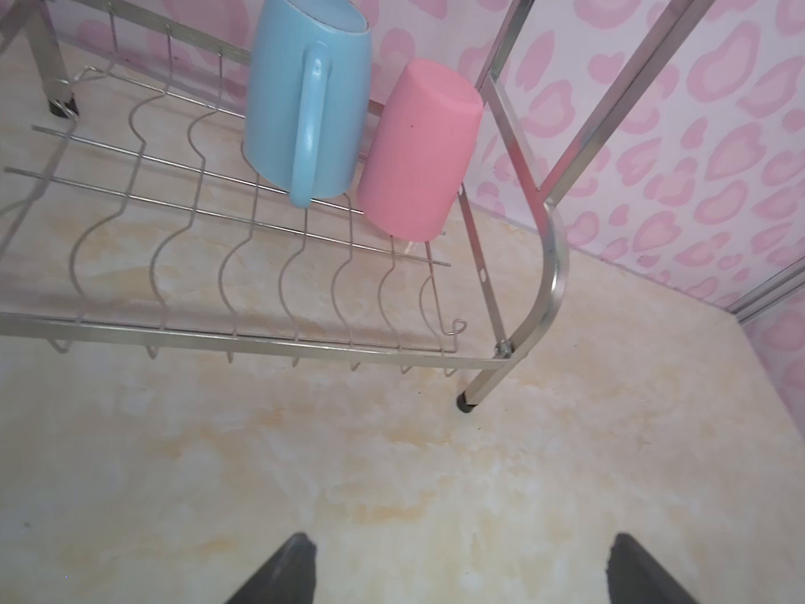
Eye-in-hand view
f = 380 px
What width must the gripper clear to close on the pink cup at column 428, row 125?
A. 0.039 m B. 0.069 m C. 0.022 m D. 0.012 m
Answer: B. 0.069 m
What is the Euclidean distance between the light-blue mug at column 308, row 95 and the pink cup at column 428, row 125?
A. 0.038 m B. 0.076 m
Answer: B. 0.076 m
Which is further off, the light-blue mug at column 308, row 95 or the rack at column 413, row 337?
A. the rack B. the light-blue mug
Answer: A. the rack
